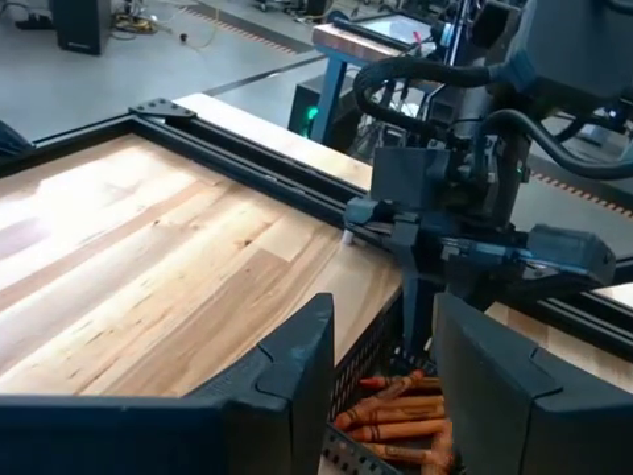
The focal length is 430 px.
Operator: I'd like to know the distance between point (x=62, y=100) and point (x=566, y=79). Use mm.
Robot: ~2788 mm.
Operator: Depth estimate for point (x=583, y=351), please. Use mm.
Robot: ~409 mm.
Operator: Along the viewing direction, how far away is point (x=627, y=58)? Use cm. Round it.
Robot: ~19 cm.
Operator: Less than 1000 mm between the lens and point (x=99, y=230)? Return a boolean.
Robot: True
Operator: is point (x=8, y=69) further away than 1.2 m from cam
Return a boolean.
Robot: True
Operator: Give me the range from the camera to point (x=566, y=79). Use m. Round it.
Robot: ~0.20 m.
